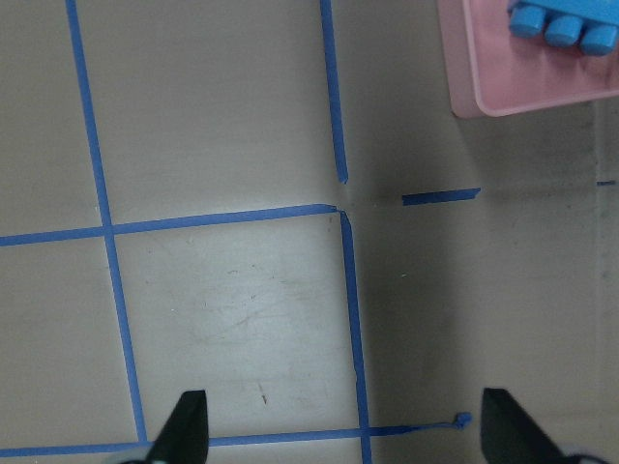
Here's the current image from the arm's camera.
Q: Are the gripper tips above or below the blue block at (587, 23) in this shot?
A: In the shot, the gripper tips are below the blue block at (587, 23).
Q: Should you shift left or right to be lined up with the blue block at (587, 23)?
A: right
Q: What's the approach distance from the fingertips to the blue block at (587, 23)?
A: 7.2 in in the pointing direction.
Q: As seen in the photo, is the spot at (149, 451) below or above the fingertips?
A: In the photo, the spot at (149, 451) is below the fingertips.
